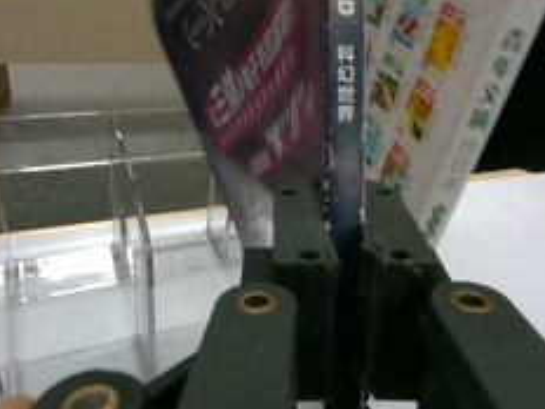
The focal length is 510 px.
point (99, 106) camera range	2003mm.
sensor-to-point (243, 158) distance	182mm.
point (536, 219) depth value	547mm.
